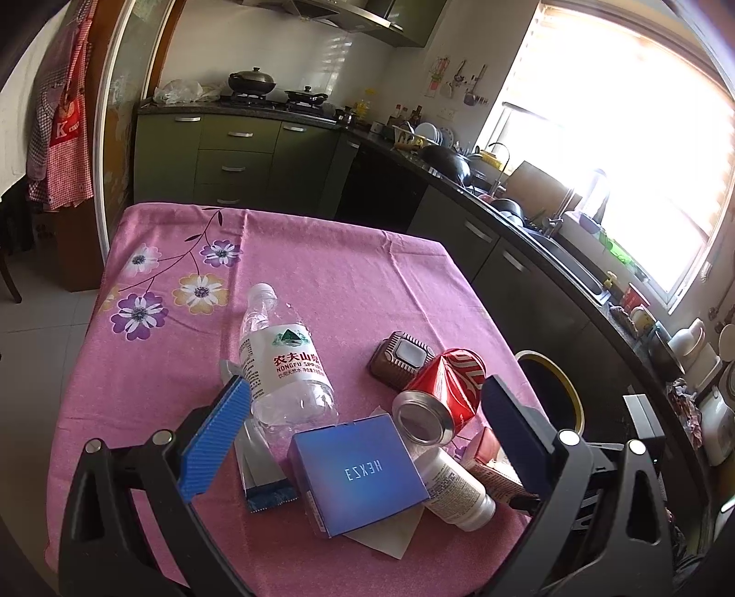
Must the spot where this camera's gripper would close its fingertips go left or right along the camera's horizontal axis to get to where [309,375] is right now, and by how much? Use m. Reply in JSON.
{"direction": "left", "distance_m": 0.039}

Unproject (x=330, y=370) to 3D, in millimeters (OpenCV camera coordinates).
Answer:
(-36, 72, 289)

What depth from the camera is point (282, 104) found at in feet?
4.850

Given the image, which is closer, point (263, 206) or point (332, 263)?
point (332, 263)

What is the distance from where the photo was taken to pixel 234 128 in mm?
1242

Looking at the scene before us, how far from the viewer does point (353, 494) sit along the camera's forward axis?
0.150 m

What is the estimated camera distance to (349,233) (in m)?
0.497

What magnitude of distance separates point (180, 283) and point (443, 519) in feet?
1.242

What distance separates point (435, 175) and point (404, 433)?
1.053 m

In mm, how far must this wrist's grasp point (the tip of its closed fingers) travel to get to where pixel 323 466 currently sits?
82

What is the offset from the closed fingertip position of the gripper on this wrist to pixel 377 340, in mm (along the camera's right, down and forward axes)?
(16, 13, 216)

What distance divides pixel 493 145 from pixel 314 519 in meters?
1.810

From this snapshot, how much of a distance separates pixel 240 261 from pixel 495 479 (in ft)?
1.312

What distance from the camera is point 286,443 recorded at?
8.34 inches

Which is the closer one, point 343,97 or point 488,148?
point 488,148

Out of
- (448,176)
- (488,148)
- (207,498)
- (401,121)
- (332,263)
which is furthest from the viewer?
(401,121)

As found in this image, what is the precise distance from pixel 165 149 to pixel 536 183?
197.5 centimetres

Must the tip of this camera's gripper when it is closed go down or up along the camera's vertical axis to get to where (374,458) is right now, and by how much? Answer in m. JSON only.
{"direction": "down", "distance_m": 0.074}

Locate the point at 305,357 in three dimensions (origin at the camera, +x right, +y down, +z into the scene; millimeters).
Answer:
(-45, 43, 210)

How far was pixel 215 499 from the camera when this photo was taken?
0.496 feet

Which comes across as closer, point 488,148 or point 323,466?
point 323,466

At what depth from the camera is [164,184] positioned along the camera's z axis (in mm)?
1229

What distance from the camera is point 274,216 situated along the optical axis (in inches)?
17.45

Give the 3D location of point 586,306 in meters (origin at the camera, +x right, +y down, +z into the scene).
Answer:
(0.633, 0.013, 0.625)

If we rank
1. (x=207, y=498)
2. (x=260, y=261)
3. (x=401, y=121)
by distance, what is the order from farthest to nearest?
(x=401, y=121)
(x=260, y=261)
(x=207, y=498)

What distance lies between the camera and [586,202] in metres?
1.018

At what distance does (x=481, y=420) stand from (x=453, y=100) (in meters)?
1.921
